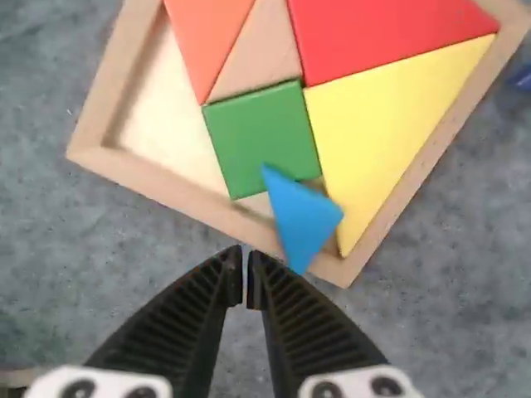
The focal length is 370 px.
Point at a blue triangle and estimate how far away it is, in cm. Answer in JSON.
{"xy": [300, 217], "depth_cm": 13.7}
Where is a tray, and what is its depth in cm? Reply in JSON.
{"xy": [92, 149], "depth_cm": 13.1}
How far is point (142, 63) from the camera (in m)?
0.127
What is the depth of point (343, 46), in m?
0.123
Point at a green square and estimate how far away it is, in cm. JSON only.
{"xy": [261, 137], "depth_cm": 13.1}
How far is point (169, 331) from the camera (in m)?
0.088
